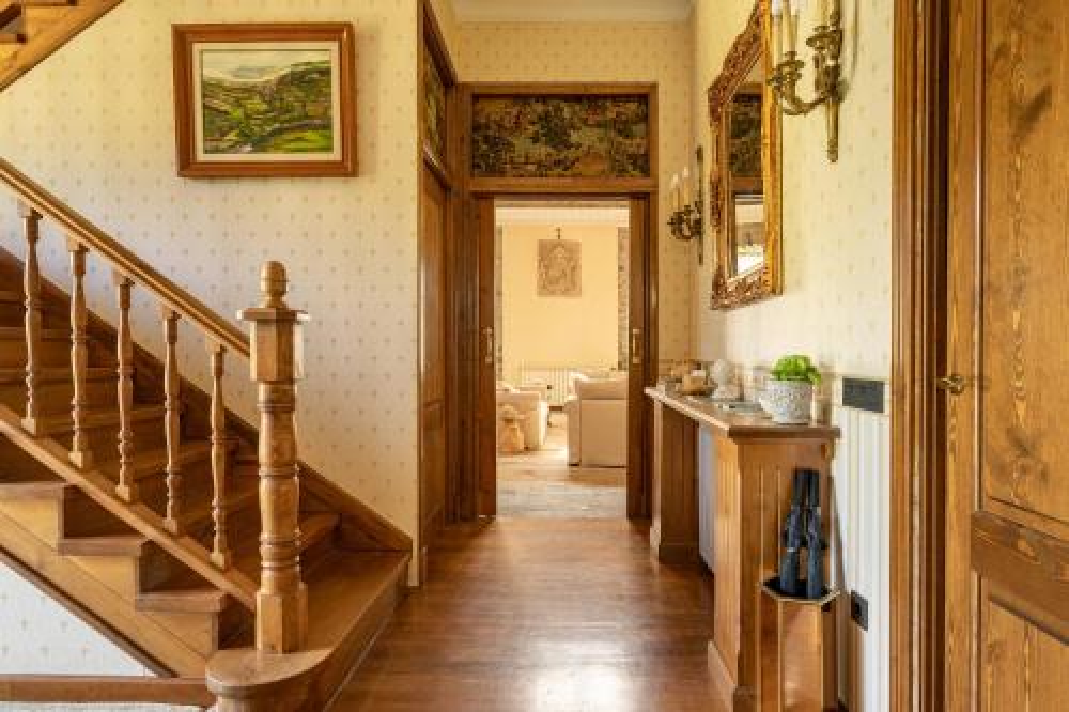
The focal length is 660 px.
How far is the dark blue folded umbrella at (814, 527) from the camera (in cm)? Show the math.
Opposite edges: (815, 472), (814, 598)
Physical span ≈ 37.3 cm
Span in pixels = √((815 − 814)² + (598 − 472)²) = 126 px
Depth = focal length × physical span / span in pixels = 660 × 37.3 / 126 = 195.4 cm
